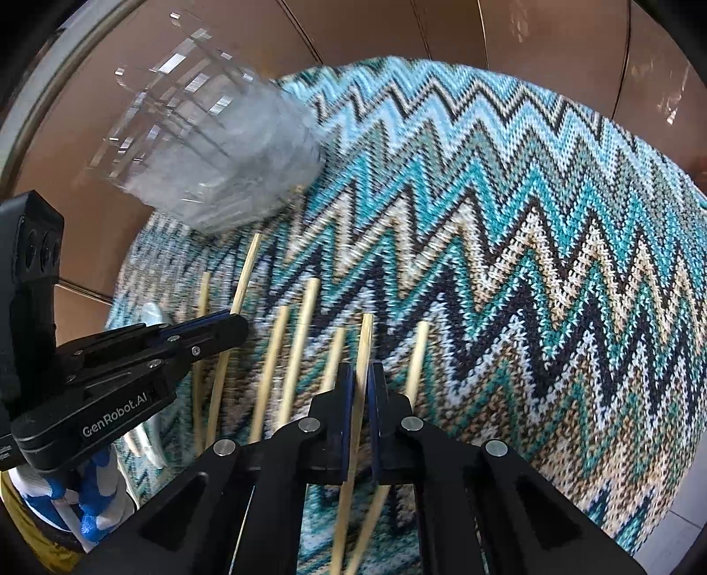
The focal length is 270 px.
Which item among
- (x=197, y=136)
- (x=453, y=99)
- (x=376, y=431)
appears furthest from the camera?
(x=453, y=99)

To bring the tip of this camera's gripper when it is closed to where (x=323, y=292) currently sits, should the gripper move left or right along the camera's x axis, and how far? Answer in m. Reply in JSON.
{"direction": "left", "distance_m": 0.022}

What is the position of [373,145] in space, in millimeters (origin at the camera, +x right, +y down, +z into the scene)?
(10, -113, 175)

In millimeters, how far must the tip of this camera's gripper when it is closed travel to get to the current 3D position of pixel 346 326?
28

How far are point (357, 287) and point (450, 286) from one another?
50mm

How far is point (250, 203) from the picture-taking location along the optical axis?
0.169 meters

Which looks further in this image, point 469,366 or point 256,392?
point 256,392

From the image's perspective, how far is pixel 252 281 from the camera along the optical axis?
0.177 m

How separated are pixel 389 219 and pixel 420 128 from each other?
0.276 ft

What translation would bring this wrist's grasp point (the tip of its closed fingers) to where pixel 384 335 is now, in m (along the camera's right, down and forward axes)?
(0.011, -0.019, 0.005)

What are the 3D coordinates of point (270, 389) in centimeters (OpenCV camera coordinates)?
(-5.2, 5.2, 14.8)

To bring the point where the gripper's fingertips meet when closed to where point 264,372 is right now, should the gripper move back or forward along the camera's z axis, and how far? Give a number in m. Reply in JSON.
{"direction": "forward", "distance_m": 0.021}

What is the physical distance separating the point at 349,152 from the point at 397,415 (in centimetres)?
17.8

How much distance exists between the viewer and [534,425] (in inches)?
3.76

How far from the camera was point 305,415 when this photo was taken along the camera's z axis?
137 mm

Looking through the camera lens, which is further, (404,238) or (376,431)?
(404,238)

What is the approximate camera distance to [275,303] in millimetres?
164

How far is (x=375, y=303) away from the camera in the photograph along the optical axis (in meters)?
0.141

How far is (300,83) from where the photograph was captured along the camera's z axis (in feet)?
0.805

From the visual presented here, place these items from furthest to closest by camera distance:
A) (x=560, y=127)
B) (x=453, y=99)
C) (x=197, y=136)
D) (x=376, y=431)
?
(x=453, y=99)
(x=560, y=127)
(x=197, y=136)
(x=376, y=431)

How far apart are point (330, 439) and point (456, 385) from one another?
6.7 centimetres

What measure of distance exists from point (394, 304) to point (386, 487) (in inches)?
3.64

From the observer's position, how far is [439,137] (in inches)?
6.22

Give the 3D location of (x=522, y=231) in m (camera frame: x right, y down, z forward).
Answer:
(0.086, -0.036, 0.122)

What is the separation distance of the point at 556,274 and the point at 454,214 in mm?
65

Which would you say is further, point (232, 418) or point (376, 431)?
point (232, 418)

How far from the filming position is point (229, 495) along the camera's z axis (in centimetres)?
4.8
